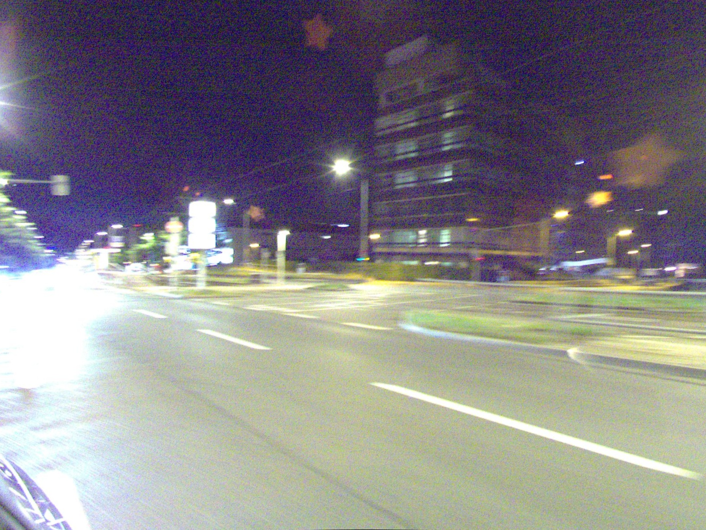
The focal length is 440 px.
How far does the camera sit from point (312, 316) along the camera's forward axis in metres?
12.7

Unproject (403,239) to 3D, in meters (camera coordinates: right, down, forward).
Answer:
(6.64, -3.34, 57.93)

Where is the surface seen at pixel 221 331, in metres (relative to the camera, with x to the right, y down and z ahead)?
(-2.91, 1.43, 9.89)

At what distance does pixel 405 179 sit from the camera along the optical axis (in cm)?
5776

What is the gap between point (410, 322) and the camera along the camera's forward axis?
33.0ft

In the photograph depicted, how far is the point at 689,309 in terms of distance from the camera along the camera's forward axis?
1301 cm

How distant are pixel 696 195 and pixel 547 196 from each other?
2870 centimetres

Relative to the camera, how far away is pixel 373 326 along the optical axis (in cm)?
1028

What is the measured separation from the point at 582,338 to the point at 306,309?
9.61 metres

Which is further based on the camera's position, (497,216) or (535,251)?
(535,251)

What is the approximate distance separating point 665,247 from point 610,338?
3530 cm

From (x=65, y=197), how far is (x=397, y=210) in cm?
4145

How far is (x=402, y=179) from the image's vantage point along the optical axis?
191ft

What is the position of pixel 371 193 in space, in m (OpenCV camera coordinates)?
(2.68, -10.00, 62.90)

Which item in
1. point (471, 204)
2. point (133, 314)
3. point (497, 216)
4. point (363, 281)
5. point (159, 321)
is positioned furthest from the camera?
point (497, 216)

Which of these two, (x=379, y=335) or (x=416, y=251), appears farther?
(x=416, y=251)

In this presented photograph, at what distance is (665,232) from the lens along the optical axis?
118ft

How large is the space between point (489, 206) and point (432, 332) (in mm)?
47988

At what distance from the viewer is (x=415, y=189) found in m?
56.4

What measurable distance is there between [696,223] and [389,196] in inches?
1342

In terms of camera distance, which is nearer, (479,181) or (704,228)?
(704,228)

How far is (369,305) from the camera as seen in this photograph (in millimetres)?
17235

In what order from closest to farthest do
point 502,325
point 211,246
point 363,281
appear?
1. point 502,325
2. point 211,246
3. point 363,281
